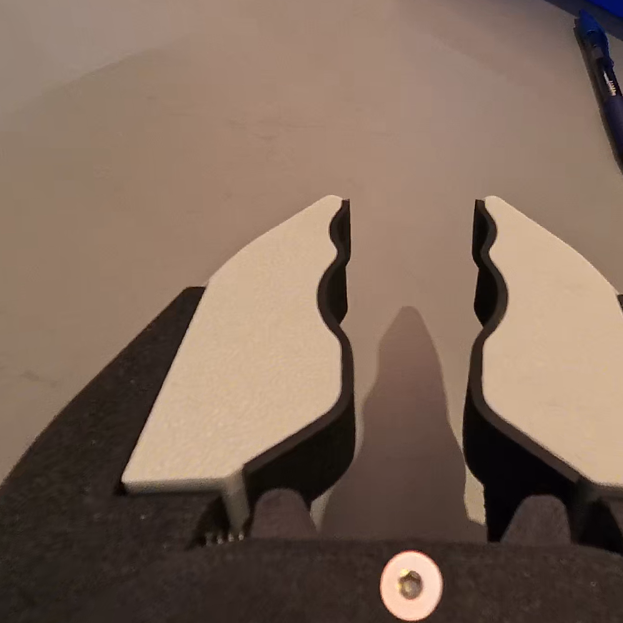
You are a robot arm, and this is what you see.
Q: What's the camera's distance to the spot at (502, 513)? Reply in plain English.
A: Approximately 0.155 m.
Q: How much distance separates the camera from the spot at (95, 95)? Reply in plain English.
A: Looks like 0.241 m.
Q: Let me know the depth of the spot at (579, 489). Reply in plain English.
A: The depth is 0.061 m.
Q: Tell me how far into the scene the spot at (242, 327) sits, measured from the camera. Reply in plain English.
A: Somewhere near 0.090 m.
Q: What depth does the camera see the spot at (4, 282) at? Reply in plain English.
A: Looks like 0.198 m.
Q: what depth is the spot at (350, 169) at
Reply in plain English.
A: The camera is 0.218 m from the spot at (350, 169).
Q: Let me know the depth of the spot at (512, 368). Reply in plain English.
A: I'd say 0.076 m.
